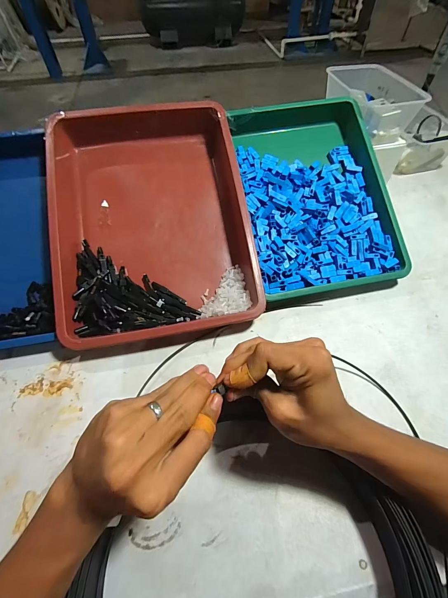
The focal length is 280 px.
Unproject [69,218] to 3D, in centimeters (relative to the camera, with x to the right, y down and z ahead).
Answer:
(-23.0, -11.9, 41.2)

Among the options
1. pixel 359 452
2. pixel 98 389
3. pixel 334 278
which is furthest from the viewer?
pixel 334 278

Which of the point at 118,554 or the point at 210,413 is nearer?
the point at 210,413

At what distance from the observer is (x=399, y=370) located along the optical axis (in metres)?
0.355

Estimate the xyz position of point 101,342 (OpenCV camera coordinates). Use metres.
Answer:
(-0.153, 0.054, 0.345)

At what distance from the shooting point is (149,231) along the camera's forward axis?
0.431 meters

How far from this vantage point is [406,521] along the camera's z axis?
0.230 m

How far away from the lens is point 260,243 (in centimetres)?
41.4

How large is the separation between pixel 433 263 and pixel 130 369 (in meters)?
0.499

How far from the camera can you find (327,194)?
1.446ft

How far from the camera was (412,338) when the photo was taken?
37.8 cm

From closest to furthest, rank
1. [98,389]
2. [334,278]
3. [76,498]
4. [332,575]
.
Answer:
[76,498], [332,575], [98,389], [334,278]

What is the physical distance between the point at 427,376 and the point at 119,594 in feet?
1.300

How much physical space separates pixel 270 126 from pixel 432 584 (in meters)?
0.574

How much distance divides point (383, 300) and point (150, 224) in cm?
37.6

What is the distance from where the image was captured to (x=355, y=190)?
45.3 centimetres

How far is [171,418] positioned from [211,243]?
0.293 metres

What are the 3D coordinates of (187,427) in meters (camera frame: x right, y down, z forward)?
(-0.026, 0.091, 0.196)

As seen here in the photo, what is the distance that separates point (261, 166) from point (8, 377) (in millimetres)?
478

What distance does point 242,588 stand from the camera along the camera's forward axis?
0.792 feet

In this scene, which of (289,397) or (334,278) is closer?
(289,397)

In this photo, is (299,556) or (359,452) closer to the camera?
(359,452)

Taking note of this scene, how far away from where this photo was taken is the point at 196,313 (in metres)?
0.398
